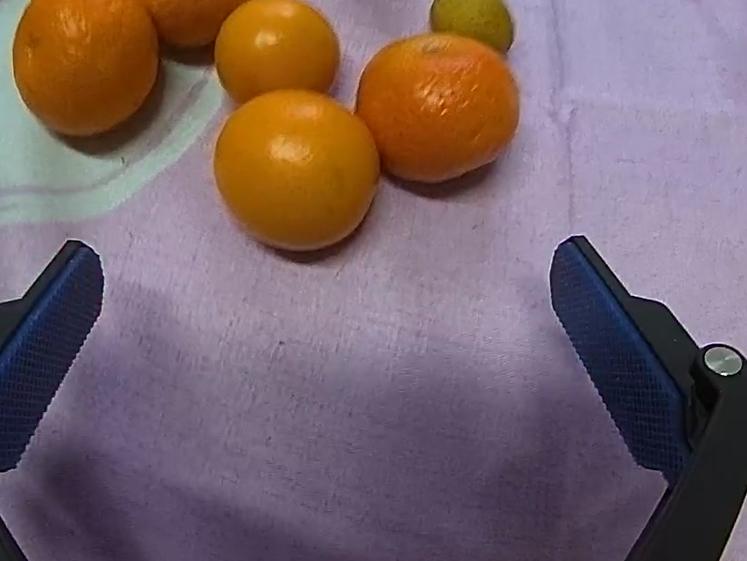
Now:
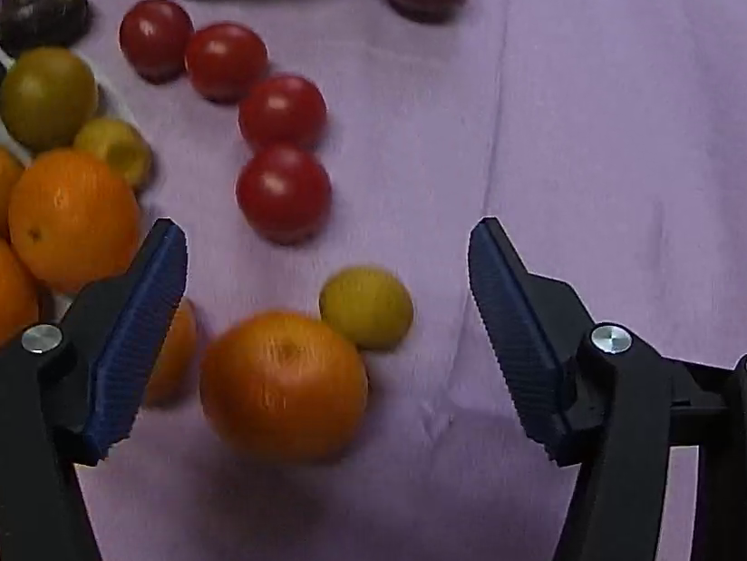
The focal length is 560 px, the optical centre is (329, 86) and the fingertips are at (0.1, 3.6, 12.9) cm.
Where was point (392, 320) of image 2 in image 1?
[499, 24]
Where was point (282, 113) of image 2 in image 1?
out of view
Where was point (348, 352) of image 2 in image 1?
[484, 45]
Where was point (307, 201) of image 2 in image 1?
out of view
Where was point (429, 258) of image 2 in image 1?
out of view
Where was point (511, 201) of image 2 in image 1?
out of view
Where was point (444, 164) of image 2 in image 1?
out of view
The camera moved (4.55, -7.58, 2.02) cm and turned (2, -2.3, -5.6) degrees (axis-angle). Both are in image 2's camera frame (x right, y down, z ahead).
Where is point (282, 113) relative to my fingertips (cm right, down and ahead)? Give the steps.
Same point in image 1: out of view, so can't triangulate
Depth ≈ 18.7 cm
Right of the camera = (x − centre x) × depth / focal length = (282 − 329) × 18.7 / 560 = -1.6 cm
Down from the camera = (y − centre y) × depth / focal length = (113 − 86) × 18.7 / 560 = 0.9 cm
Offset = (right, down, depth) − fingertips = (-1.6, 0.9, 18.7) − (0.1, 3.6, 12.9) = (-1.7, -2.7, 5.8) cm
If I closed now, would that point be between the fingertips? no
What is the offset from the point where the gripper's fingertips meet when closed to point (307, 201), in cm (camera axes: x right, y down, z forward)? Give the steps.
Same point in image 1: out of view, so can't triangulate
Depth ≈ 16.6 cm
Right of the camera = (x − centre x) × depth / focal length = (307 − 329) × 16.6 / 560 = -0.7 cm
Down from the camera = (y − centre y) × depth / focal length = (201 − 86) × 16.6 / 560 = 3.4 cm
Offset = (right, down, depth) − fingertips = (-0.7, 3.4, 16.6) − (0.1, 3.6, 12.9) = (-0.8, -0.2, 3.7) cm
If I closed now, would that point be between the fingertips? no
